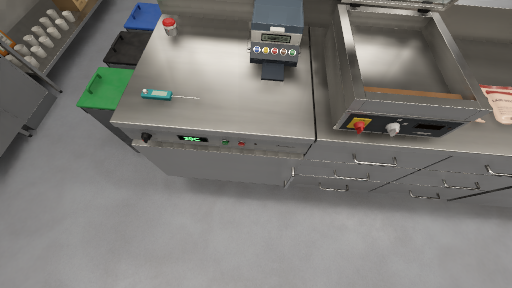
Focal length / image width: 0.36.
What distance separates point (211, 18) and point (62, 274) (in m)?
1.833

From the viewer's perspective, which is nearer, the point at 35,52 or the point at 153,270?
the point at 153,270

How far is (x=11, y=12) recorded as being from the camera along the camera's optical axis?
6.566ft

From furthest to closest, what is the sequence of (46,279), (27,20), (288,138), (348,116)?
(27,20) > (46,279) > (288,138) > (348,116)

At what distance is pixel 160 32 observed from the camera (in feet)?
3.299

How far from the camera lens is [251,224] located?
4.770 ft

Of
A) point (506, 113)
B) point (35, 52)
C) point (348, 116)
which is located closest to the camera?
point (348, 116)

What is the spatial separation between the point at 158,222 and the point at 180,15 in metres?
1.350

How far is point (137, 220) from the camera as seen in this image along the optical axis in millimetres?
1438

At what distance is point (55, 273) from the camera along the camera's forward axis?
4.197 ft

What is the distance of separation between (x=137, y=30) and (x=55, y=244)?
1590 mm

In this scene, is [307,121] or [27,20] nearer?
[307,121]

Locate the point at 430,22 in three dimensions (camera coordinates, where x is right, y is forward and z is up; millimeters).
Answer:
(718, 817, 500)

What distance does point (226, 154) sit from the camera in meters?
0.915

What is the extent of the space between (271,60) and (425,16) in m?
0.643

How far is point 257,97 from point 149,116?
43.9 cm

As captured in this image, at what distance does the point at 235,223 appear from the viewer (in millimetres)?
1453

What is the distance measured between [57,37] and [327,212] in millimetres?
2948

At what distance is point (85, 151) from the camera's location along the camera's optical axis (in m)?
1.660

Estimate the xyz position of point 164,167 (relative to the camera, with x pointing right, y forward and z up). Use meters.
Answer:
(-0.535, 1.161, -0.138)

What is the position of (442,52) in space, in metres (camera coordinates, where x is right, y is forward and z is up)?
(0.705, 0.750, 0.346)

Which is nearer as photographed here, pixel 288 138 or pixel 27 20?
pixel 288 138

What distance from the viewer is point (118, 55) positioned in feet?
4.187
